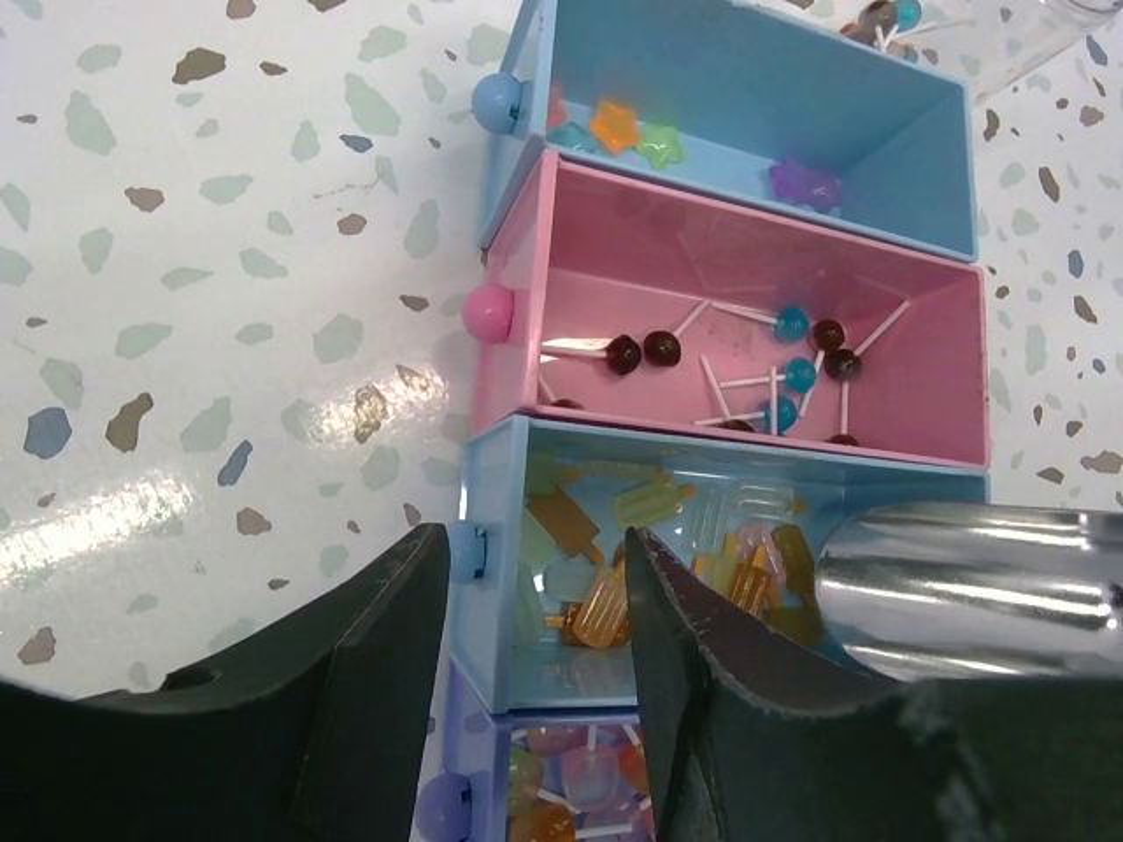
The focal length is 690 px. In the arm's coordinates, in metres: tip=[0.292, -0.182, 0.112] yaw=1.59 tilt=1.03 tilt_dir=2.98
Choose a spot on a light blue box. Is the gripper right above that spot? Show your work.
Light blue box: pixel (758, 86)
Going straight down, the gripper lands at: (510, 539)
Error right in the image ≈ 0.103 m
Error up in the image ≈ 0.173 m
Image right, in the arm's axes = (cos(yaw), sin(yaw)) = (cos(1.59), sin(1.59)) = (-0.019, 1.000)
Image up, in the arm's axes = (-sin(yaw), cos(yaw)) = (-1.000, -0.019)
Move = error right × image right + error up × image up = 0.103 × (-0.019, 1.000) + 0.173 × (-1.000, -0.019) = (-0.175, 0.100) m
Goal = tip + move = (0.292, -0.182) + (-0.175, 0.100) = (0.117, -0.082) m
Distance to move = √((-0.175)² + 0.100²) = 0.202 m
Lined up (within 0.02 m)? 0.202 ≥ 0.02, so no
